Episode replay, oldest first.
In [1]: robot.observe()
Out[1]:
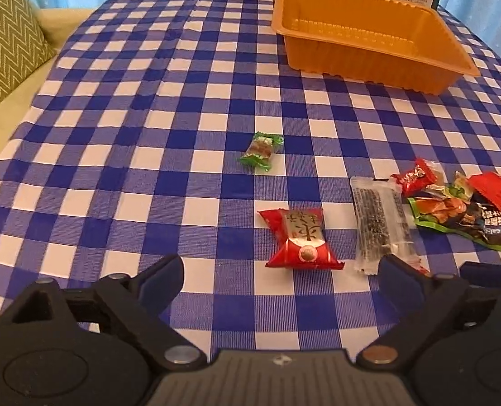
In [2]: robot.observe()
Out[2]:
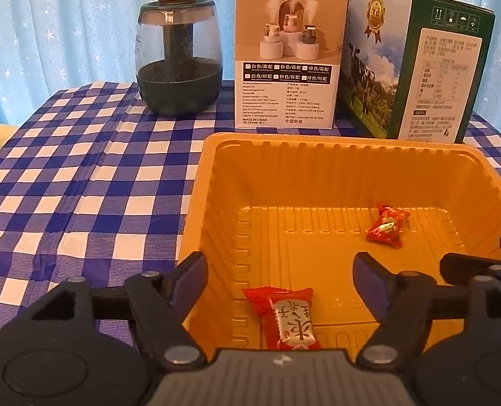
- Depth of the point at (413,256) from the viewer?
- roughly 27.7cm
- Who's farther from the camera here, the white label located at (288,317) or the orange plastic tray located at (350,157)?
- the orange plastic tray
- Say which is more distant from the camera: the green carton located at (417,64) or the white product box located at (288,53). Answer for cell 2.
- the white product box
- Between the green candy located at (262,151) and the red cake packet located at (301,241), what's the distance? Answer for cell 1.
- roughly 10.5cm
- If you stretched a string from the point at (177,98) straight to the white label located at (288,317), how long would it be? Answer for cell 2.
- roughly 34.4cm
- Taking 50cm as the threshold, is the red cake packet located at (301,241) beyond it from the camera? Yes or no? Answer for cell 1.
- no
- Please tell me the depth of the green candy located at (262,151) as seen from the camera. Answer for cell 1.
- roughly 29.8cm
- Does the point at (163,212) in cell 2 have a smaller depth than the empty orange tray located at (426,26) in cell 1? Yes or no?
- yes
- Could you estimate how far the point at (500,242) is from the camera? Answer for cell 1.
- roughly 25.0cm
